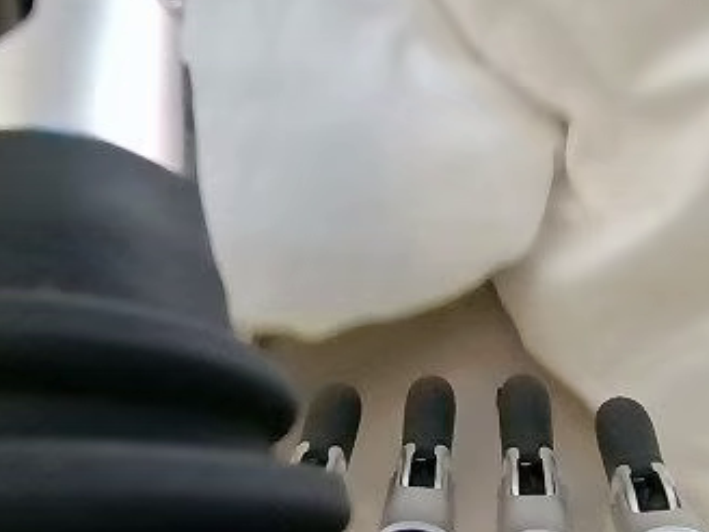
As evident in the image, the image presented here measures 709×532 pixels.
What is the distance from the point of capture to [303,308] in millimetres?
217

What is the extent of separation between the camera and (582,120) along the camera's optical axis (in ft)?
0.664

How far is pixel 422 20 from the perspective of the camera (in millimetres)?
189

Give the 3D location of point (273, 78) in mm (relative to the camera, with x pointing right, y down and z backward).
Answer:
(-20, -49, -182)

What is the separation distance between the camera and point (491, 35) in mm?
193

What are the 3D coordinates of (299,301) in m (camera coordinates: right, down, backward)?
(-0.017, 0.011, -0.214)

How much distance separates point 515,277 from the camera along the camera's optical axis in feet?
0.825

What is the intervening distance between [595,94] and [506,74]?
0.027 meters

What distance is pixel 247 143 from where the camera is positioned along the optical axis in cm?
18.2

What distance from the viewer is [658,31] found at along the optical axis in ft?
0.588

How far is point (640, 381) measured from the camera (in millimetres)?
233

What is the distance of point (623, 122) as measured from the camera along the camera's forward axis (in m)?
0.195

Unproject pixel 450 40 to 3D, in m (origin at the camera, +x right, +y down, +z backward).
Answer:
(0.028, -0.064, -0.192)
